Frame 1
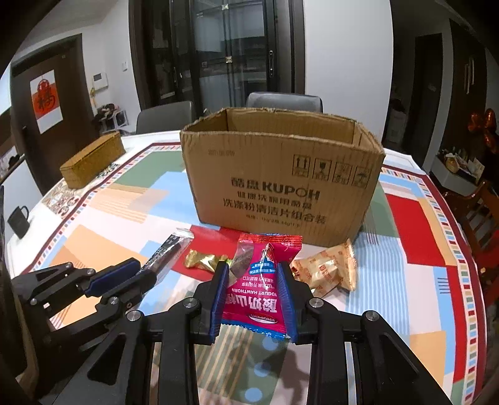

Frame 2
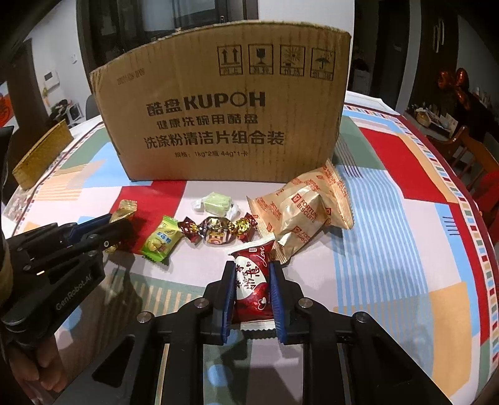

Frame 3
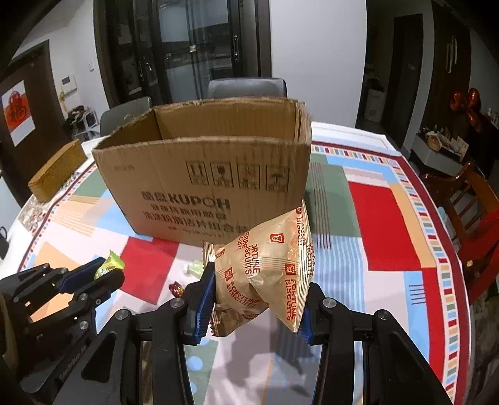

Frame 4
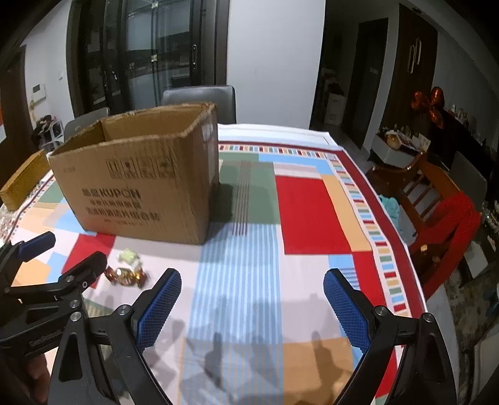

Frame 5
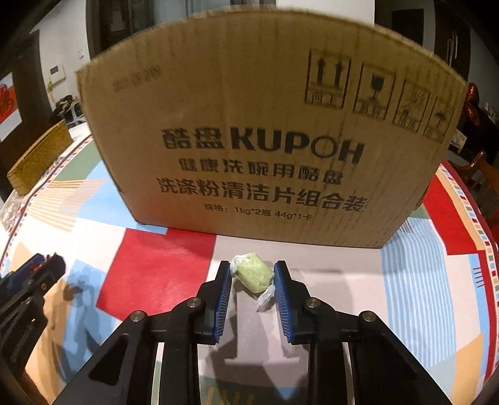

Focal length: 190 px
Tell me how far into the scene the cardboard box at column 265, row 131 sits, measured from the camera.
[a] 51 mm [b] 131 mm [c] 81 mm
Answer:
[c] 81 mm
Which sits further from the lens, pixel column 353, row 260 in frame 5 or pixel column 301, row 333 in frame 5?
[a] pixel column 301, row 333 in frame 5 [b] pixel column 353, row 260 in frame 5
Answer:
[b] pixel column 353, row 260 in frame 5
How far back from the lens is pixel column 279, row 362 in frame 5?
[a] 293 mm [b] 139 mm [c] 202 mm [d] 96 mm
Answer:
[d] 96 mm
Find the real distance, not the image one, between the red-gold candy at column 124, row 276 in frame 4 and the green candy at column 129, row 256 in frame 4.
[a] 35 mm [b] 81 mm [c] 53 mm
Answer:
[a] 35 mm
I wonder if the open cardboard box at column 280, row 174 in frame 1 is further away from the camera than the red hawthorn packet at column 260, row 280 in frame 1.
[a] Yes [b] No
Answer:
[a] Yes
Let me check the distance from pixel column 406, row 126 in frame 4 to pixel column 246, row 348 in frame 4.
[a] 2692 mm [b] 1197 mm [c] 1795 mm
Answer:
[a] 2692 mm
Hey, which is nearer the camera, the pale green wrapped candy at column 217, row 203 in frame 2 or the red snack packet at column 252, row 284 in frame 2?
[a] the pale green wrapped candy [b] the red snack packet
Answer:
[b] the red snack packet
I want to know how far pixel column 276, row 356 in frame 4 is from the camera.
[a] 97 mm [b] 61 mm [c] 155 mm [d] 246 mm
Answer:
[c] 155 mm
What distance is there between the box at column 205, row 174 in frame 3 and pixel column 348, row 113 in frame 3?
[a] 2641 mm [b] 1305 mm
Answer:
[b] 1305 mm
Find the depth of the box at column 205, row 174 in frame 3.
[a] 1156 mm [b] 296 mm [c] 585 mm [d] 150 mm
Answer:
[d] 150 mm
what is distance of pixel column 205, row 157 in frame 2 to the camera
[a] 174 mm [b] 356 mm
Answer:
[a] 174 mm
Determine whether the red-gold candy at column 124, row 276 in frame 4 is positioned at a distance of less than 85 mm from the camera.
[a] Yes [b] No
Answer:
[b] No
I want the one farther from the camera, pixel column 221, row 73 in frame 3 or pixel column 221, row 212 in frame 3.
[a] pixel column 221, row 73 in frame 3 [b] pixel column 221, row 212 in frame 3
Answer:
[a] pixel column 221, row 73 in frame 3
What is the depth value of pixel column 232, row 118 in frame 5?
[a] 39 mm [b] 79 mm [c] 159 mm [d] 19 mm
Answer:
[b] 79 mm
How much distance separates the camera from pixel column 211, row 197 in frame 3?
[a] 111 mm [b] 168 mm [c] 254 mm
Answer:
[b] 168 mm
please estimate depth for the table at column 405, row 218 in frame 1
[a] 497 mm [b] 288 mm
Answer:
[b] 288 mm
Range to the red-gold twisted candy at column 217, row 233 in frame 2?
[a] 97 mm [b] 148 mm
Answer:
[b] 148 mm
